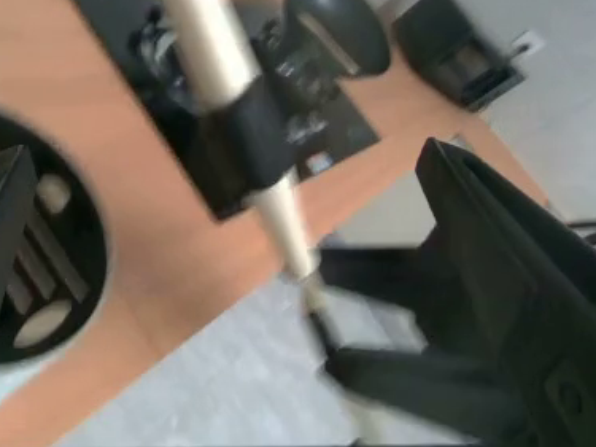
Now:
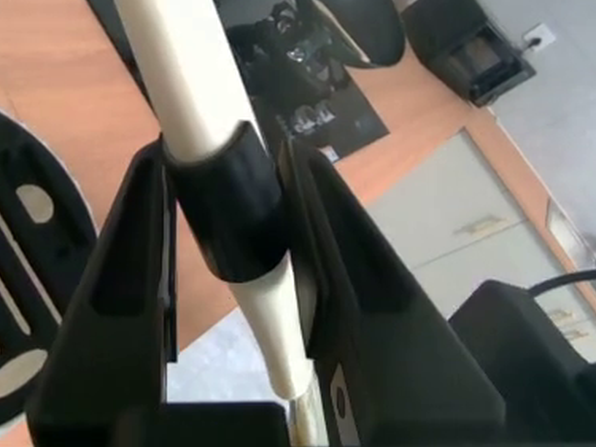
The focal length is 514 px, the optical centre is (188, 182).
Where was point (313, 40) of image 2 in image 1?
[302, 55]
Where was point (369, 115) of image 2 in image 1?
[360, 123]
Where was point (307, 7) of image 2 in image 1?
[295, 24]
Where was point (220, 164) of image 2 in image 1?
moved
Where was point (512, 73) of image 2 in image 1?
[503, 79]
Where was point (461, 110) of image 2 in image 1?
[454, 116]
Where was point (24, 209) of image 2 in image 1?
[41, 202]
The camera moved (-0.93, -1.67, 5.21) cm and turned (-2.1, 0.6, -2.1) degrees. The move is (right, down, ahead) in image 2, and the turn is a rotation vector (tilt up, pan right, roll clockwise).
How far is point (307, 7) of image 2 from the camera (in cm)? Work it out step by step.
In image 1: (295, 24)
Lens distortion: small
With the camera's turn undone = (295, 24) rotated by (2.1, -0.6, 2.1) degrees = (297, 8)
Shift in x = 297 - 307 = -10 px
Pixels from centre = 297 - 188 = 109 px
Depth = (focal length * move right - pixels from centre * move ahead) / shift = (514 * (-0.93) - 109 * 5.21) / (-10) = (-478.02 - 567.89) / (-10) = -1045.91 / (-10) = 104.6 cm
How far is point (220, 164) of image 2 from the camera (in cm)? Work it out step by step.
In image 1: it moved, so can't triangulate
Depth ≈ 9.7 cm
